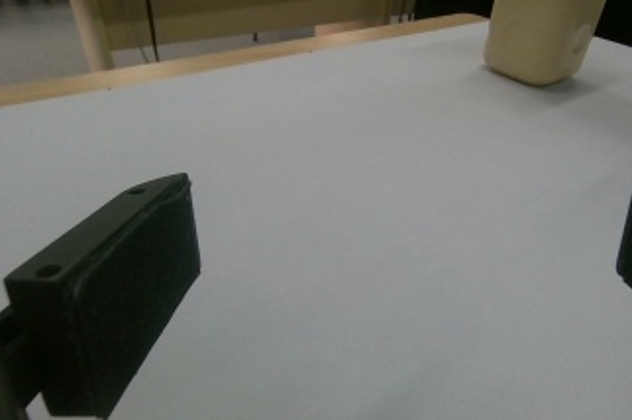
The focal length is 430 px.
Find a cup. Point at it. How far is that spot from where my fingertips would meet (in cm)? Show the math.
Where the fingertips would meet: pixel (401, 192), depth ≈ 11.2 cm
Cup: pixel (548, 14), depth ≈ 38.4 cm
Ahead = object depth − fingertip depth = 38.4 − 11.2 = 27.2 cm
Right of the fingertips ≈ 15.8 cm
Down from the fingertips ≈ -15.6 cm
Straight-line distance = √(ahead² + right² + down²) = √(27.2² + 15.8² + (-15.6)²) = 35.1 cm
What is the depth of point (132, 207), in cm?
7.7
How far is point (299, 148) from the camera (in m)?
0.30
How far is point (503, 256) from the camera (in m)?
0.23
